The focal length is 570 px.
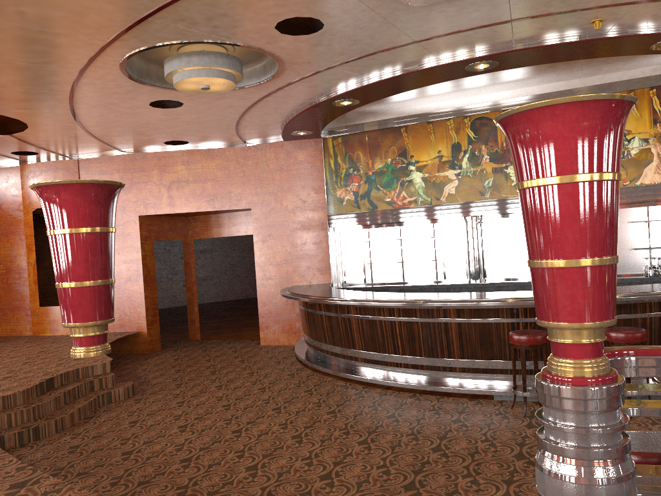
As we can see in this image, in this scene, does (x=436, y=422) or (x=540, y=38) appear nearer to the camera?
(x=436, y=422)

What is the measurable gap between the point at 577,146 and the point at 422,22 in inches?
157

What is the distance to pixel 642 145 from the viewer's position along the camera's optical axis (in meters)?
7.87

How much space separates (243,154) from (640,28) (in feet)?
21.3

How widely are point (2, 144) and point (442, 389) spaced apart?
24.9ft

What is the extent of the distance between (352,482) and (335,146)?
6699mm

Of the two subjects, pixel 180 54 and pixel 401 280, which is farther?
pixel 401 280

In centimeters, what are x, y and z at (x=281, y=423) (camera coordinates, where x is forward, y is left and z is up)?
(555, 47, -162)

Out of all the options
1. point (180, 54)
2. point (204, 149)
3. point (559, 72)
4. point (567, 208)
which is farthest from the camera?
point (204, 149)

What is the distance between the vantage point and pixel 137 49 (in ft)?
17.3

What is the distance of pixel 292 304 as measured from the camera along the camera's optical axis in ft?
32.6

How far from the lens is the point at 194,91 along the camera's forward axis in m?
6.15

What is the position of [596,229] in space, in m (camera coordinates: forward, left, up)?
(1.54, -0.71, 0.07)

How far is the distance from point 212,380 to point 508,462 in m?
4.47

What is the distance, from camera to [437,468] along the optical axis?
13.8ft

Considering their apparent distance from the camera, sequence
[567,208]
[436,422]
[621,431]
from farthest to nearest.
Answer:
1. [436,422]
2. [621,431]
3. [567,208]

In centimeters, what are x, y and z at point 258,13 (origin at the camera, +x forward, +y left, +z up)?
(464, 58, 197)

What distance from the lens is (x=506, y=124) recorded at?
164cm

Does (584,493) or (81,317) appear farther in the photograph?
(81,317)

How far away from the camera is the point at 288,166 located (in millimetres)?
9876

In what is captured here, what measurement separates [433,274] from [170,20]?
600cm

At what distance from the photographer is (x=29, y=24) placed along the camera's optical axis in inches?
180

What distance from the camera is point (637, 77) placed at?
7.79 m
